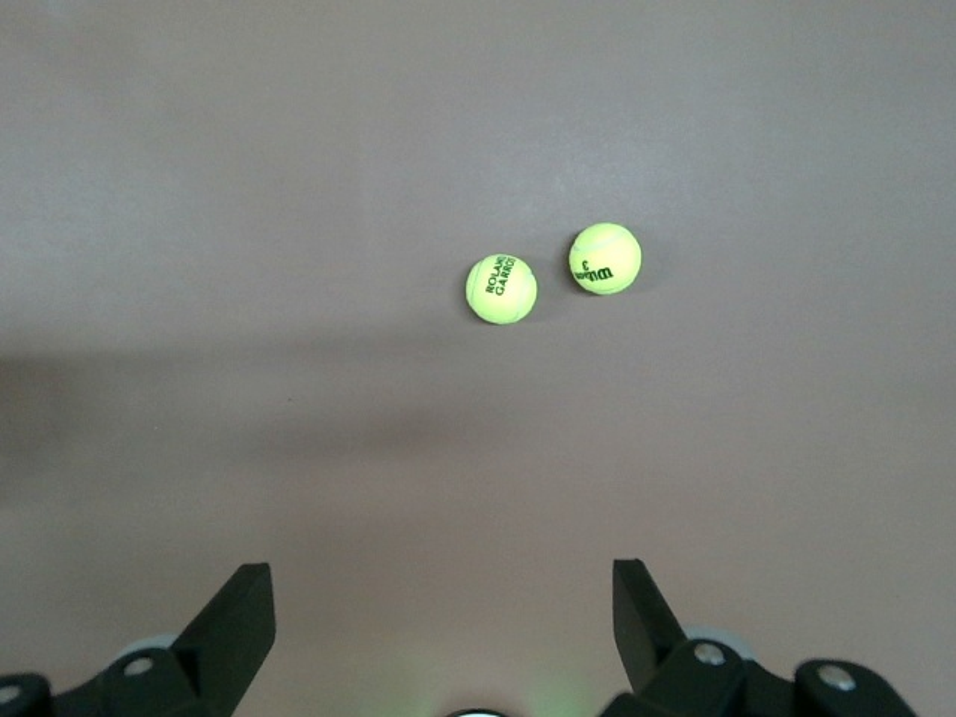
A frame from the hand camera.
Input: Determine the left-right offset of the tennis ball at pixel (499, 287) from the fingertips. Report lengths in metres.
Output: right by 0.031 metres
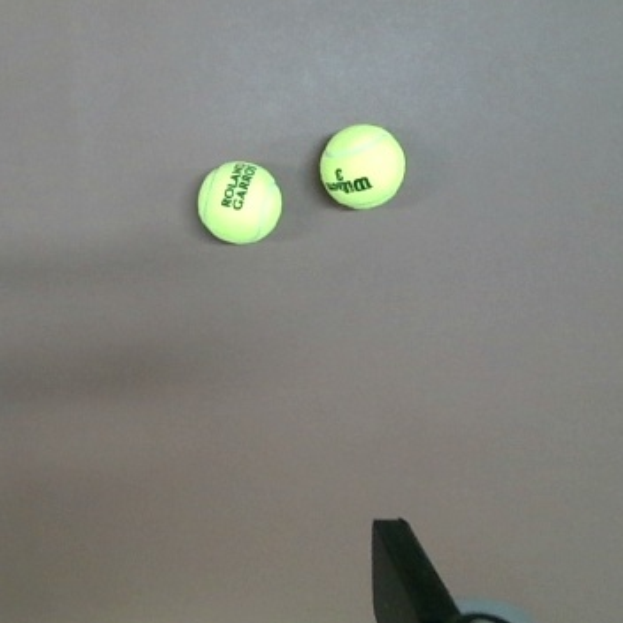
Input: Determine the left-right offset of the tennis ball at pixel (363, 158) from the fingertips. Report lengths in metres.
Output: right by 0.129 metres
